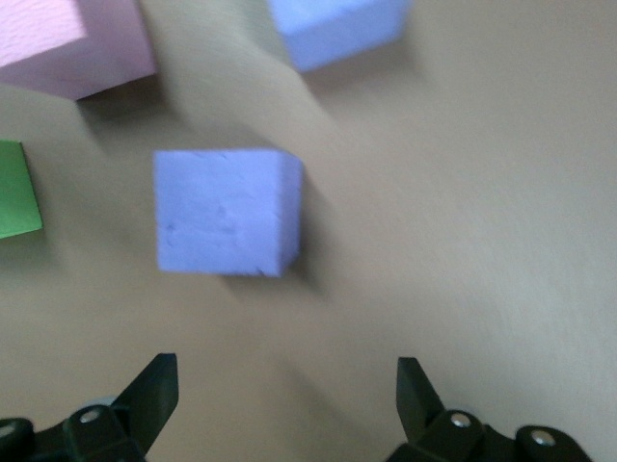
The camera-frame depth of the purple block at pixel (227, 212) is 175 mm.
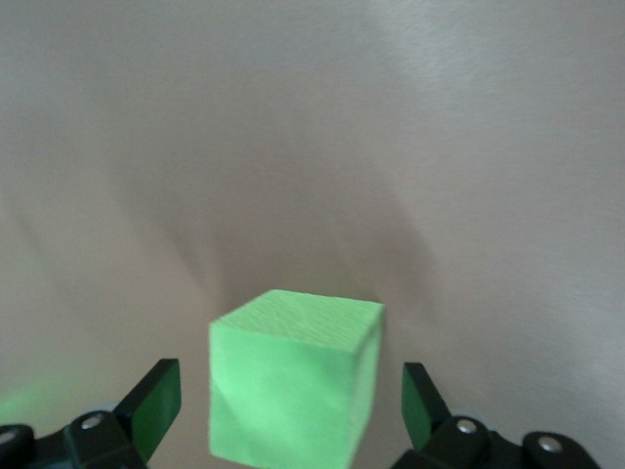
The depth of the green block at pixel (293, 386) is 148 mm.
